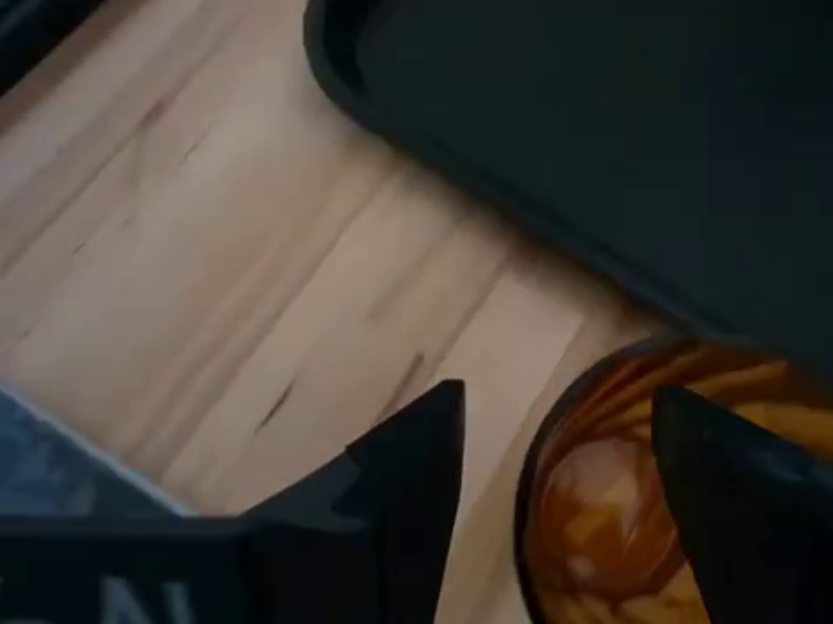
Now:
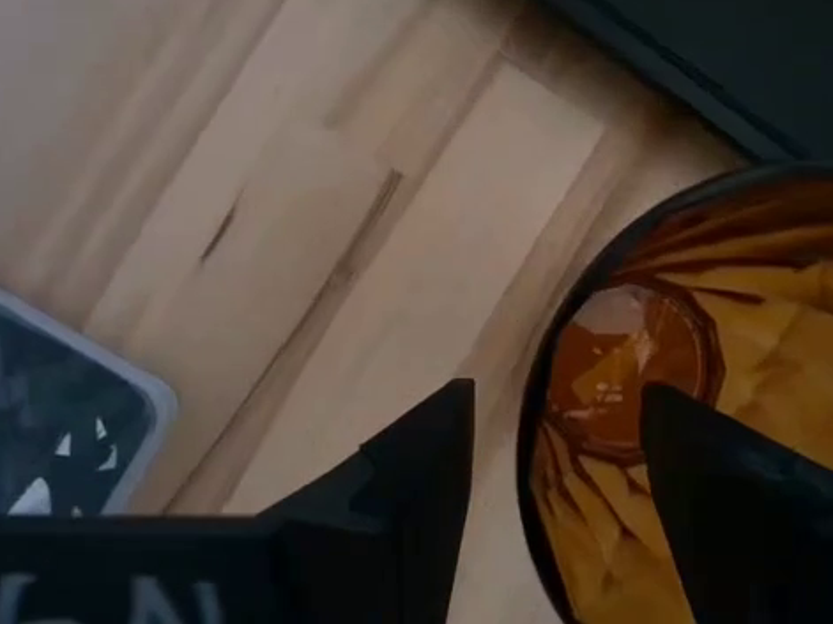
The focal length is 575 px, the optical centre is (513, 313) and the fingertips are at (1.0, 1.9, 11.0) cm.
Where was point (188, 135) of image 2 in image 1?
[262, 329]
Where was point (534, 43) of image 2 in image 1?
[526, 260]
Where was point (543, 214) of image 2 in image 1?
[536, 386]
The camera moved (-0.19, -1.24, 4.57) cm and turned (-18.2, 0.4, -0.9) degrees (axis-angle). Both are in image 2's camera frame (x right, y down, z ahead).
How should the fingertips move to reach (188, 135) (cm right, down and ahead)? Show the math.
In image 1: (262, 329)
Lens distortion: small
Without the rotation = (262, 329) rotated by (18.2, -0.4, 0.9) degrees = (247, 137)
Shift in x = 247 - 188 = 59 px
Pixels from centre = 247 - 513 = -266 px
Depth = (focal length * move right - pixels from centre * move ahead) / shift = (575 * (-0.19) - (-266) * 4.57) / 59 = (-109.25 - (-1215.62)) / 59 = 1106.37 / 59 = 18.8 cm
Right of the camera ≈ -10.8 cm
Down from the camera ≈ -5.9 cm
Offset = (right, down, depth) - fingertips = (-10.8, -5.9, 18.8) - (1.0, 1.9, 11.0) = (-11.8, -7.8, 7.8) cm
Between the fingers? no
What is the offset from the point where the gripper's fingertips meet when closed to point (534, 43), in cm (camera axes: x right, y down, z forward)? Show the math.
In image 1: (526, 260)
Lens distortion: small, but the point shifts too little to triangulate reliably
Estimated depth ≈ 19.1 cm
Right of the camera = (x - centre x) * depth / focal length = (534 - 513) * 19.1 / 575 = 0.7 cm
Down from the camera = (y - centre y) * depth / focal length = (43 - 313) * 19.1 / 575 = -9.0 cm
Offset = (right, down, depth) - fingertips = (0.7, -9.0, 19.1) - (1.0, 1.9, 11.0) = (-0.3, -10.9, 8.1) cm
Between the fingers? no
